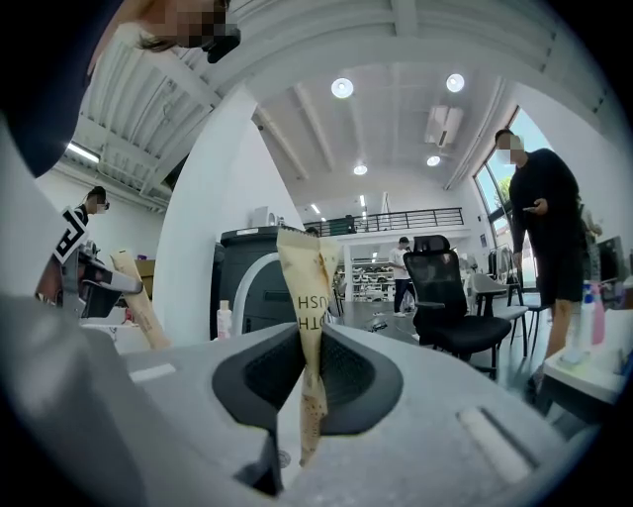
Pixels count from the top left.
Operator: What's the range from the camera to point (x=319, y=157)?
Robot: approx. 5.60 metres
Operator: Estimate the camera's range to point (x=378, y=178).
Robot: approx. 5.62 metres
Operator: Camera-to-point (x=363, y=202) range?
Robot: approx. 6.08 metres
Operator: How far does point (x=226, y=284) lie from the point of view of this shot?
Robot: approx. 0.72 metres
